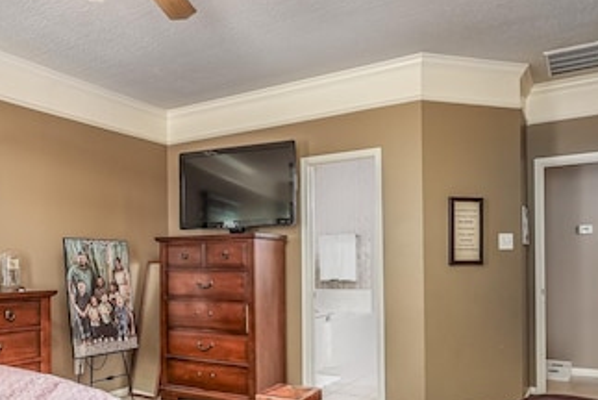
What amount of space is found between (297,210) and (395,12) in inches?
67.2

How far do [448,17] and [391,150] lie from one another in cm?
105

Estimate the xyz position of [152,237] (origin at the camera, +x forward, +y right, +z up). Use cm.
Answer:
(485, -139, -38)

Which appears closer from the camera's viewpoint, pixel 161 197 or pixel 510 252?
pixel 510 252

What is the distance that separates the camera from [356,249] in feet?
20.0

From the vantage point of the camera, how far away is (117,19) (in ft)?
11.0

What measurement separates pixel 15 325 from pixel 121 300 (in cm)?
105

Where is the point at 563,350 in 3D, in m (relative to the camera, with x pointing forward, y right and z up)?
(5.10, 2.71, -1.56)

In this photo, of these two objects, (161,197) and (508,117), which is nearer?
(508,117)

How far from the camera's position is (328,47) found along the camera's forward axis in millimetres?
3779

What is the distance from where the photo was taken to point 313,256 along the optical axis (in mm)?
4337

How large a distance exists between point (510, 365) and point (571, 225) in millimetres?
1997

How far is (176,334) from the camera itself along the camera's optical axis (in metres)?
4.17

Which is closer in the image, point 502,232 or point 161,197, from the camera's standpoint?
point 502,232

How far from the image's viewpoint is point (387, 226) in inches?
159

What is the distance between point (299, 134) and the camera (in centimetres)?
450

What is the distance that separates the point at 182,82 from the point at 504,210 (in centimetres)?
279

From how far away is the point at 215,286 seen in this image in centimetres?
404

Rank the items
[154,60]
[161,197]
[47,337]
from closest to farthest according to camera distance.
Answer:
[47,337], [154,60], [161,197]

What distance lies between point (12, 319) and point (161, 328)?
1.28m

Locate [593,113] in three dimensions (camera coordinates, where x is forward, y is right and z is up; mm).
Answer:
(4389, 2434, 683)

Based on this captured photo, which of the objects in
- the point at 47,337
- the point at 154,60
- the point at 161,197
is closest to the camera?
the point at 47,337

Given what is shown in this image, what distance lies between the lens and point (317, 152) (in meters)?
4.39
